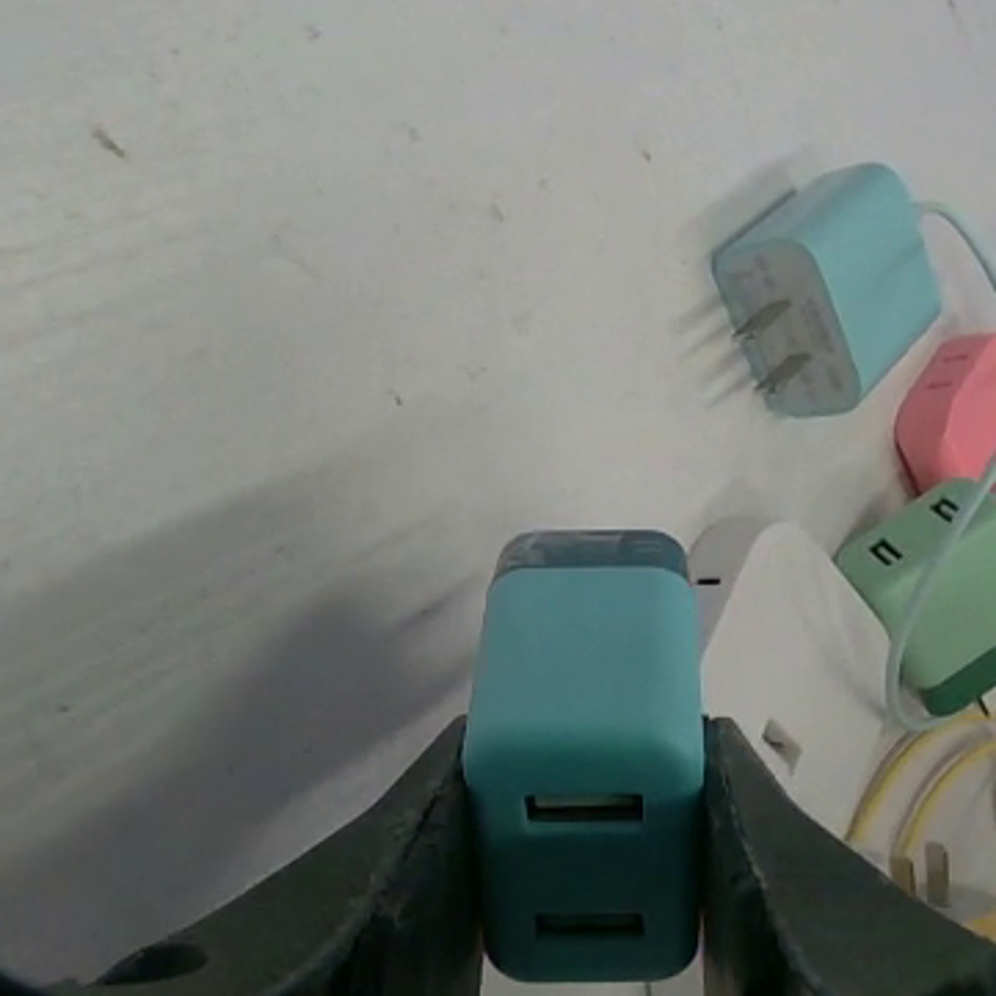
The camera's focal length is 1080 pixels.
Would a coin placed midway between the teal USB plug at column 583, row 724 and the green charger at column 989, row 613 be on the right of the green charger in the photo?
No.

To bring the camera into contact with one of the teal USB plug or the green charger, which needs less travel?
The teal USB plug.

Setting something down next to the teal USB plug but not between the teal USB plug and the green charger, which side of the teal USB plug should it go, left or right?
Left.

